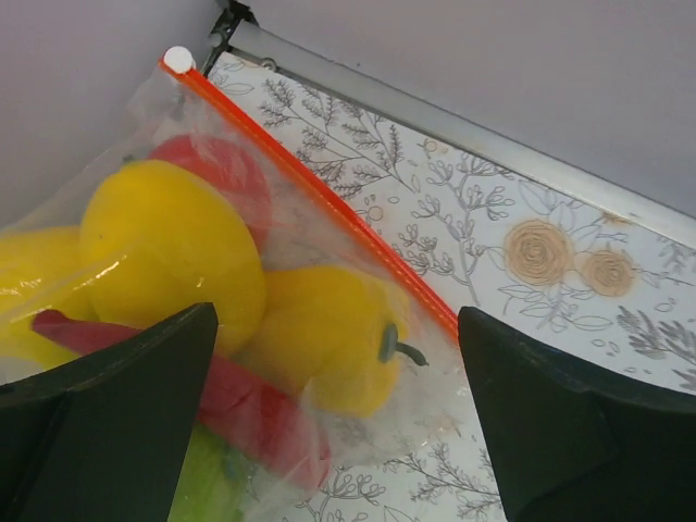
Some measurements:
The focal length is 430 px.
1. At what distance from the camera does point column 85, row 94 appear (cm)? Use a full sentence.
The camera depth at point column 85, row 94 is 24.5 centimeters.
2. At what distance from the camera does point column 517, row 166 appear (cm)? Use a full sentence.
The camera depth at point column 517, row 166 is 26.8 centimeters.
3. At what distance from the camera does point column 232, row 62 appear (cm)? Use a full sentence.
The camera depth at point column 232, row 62 is 28.8 centimeters.
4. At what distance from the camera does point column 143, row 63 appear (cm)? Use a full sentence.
The camera depth at point column 143, row 63 is 27.2 centimeters.
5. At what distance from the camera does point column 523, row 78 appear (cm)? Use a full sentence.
The camera depth at point column 523, row 78 is 22.5 centimeters.
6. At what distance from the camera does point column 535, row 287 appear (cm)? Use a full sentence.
The camera depth at point column 535, row 287 is 24.6 centimeters.
